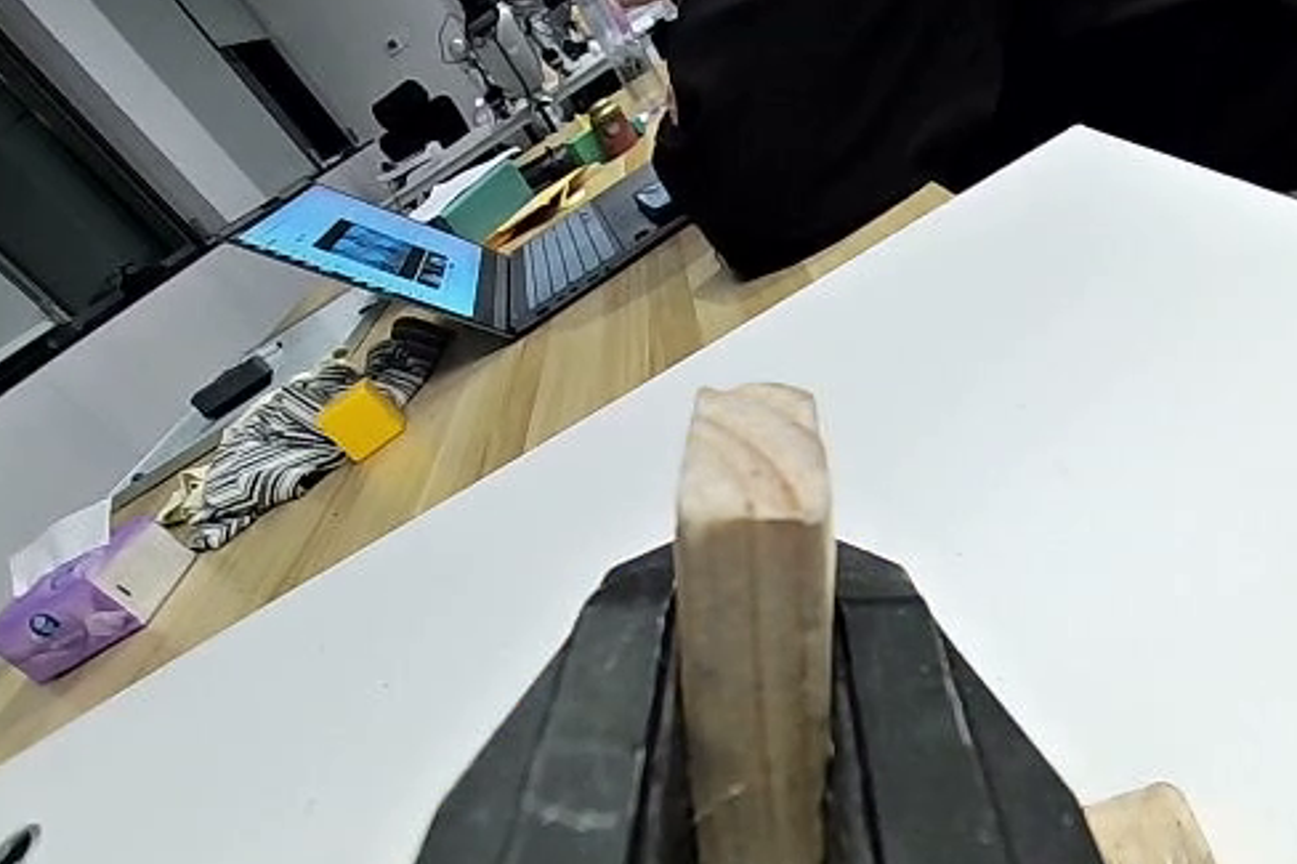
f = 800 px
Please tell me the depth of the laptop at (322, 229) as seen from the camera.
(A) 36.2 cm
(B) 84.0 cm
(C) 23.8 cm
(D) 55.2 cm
(B) 84.0 cm
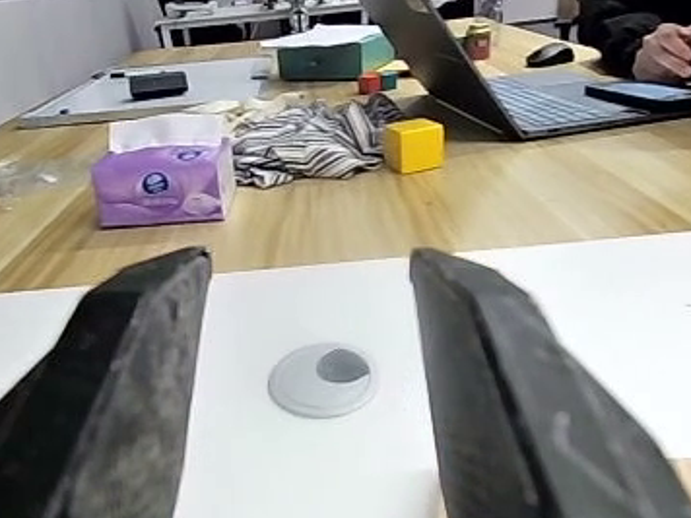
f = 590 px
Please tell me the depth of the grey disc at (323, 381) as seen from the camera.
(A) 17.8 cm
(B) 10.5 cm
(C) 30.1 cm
(C) 30.1 cm
